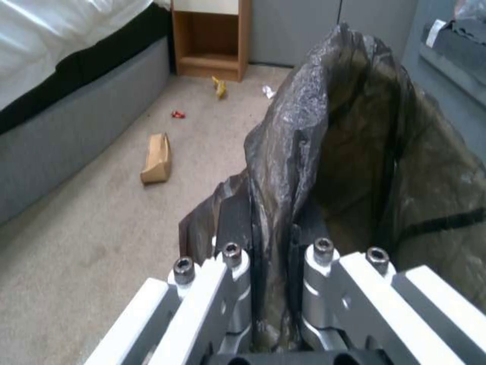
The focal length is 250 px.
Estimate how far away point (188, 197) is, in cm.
79.4
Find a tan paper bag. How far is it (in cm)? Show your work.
Location: (157, 158)
Endpoints: (154, 183), (160, 133)
Span in pixels = √((160 − 154)² + (183 − 133)²) = 50 px
Actual span ≈ 17.7 cm
Depth = focal length × actual span / span in pixels = 250 × 17.7 / 50 = 88.5 cm
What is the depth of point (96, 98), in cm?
89.0
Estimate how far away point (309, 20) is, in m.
1.561
